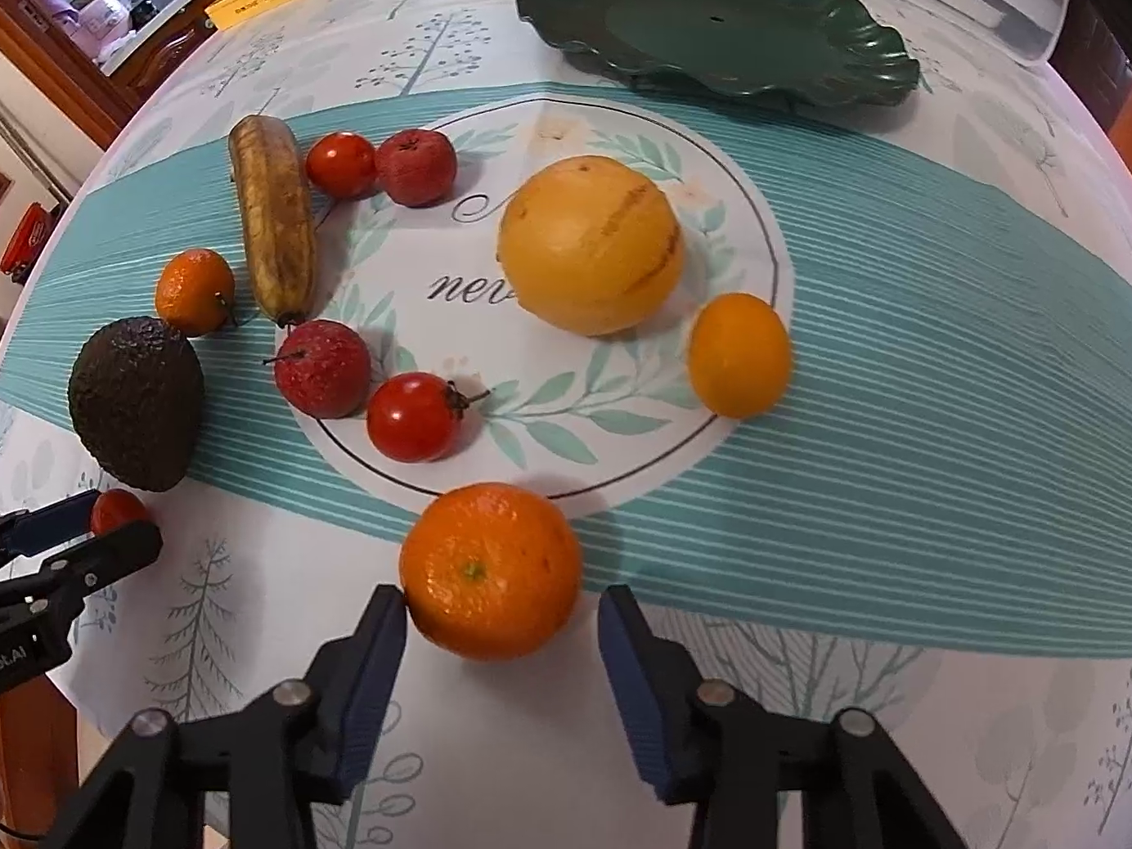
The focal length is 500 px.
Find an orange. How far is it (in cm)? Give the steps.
Pixel: (492, 559)
Edges: (400, 570), (581, 570)
Size in the image = 581 - 400 = 181 px
Physical size ≈ 4.4 cm
Depth = focal length × physical size / size in the image = 500 × 4.4 / 181 = 12.2 cm
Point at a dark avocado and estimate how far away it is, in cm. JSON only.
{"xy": [138, 378], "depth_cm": 14.3}
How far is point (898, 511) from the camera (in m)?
0.120
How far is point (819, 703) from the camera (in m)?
0.113
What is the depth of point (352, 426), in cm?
16.8
